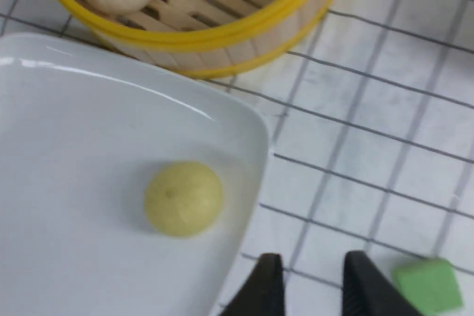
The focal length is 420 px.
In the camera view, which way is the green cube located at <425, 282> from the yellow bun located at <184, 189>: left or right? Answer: right
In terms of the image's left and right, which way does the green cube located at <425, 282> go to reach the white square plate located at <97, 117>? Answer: left
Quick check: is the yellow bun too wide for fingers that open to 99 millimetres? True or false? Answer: false
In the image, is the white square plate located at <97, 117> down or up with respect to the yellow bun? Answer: up
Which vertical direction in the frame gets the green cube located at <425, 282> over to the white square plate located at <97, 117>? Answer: up
